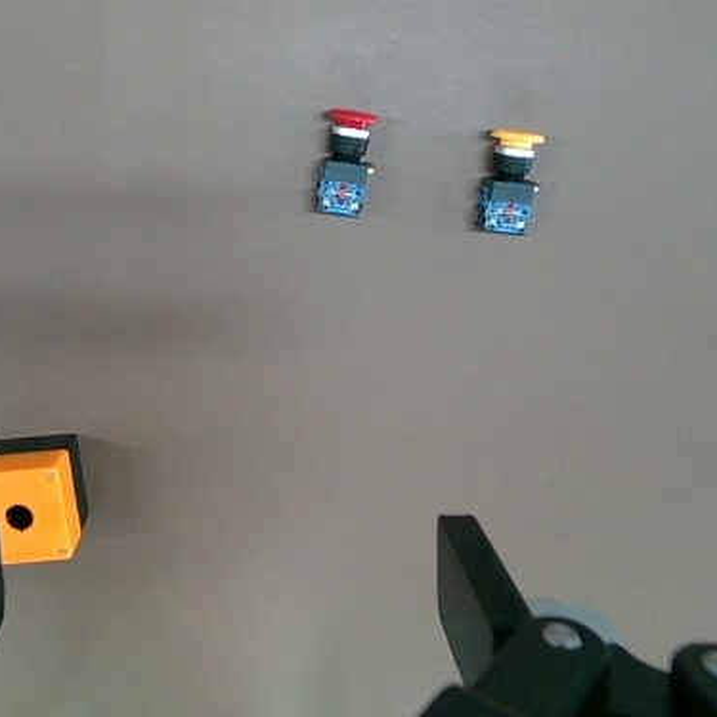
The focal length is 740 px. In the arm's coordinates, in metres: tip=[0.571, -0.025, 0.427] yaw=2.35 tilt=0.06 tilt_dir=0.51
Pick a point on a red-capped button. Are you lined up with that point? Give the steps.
Red-capped button: at (345, 161)
Going straight down, the gripper lands at: (257, 241)
Error right in the image ~ 0.066 m
Error up in the image ~ 0.063 m
Image right, in the arm's axes = (cos(yaw), sin(yaw)) = (cos(2.35), sin(2.35)) = (-0.703, 0.711)
Image up, in the arm's axes = (-sin(yaw), cos(yaw)) = (-0.711, -0.703)
Move = error right * image right + error up * image up = 0.066 * (-0.703, 0.711) + 0.063 * (-0.711, -0.703) = (-0.091, 0.003) m
Goal = tip + move = (0.571, -0.025) + (-0.091, 0.003) = (0.480, -0.022) m
Length of the move = sqrt((-0.091)**2 + 0.003**2) = 0.091 m
Lined up (within 0.02 m)? 0.091 >= 0.02, so no
